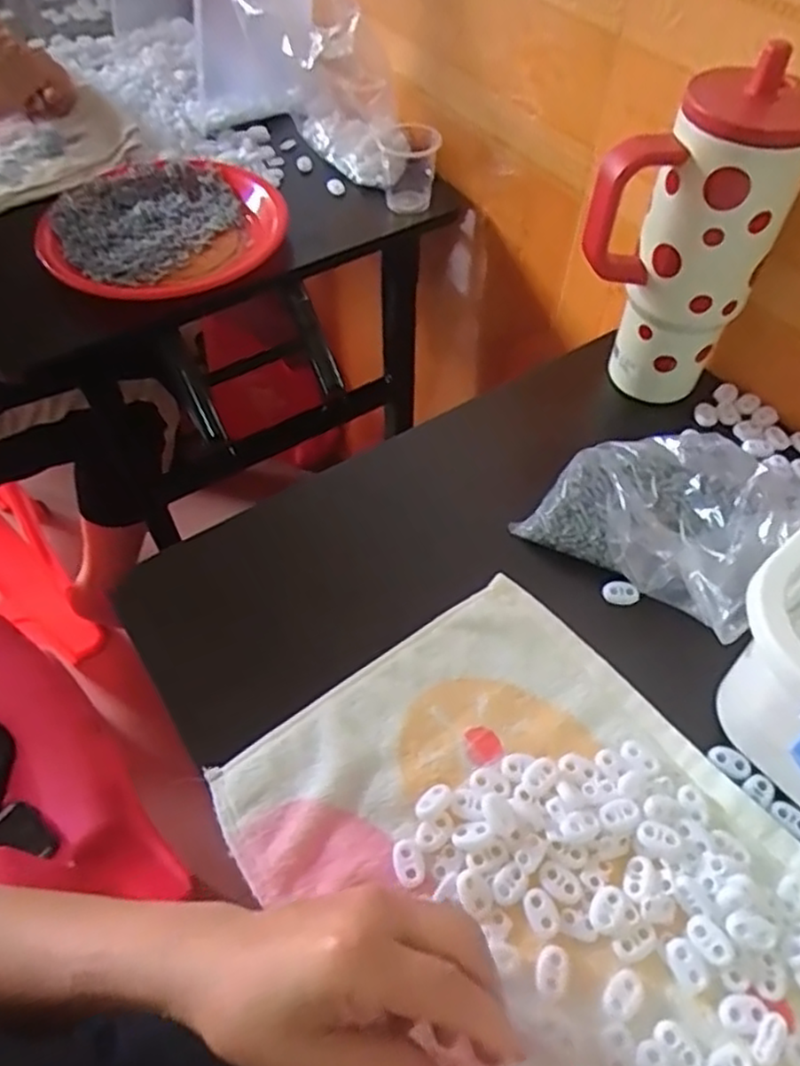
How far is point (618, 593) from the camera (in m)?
0.455
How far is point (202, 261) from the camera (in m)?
0.671
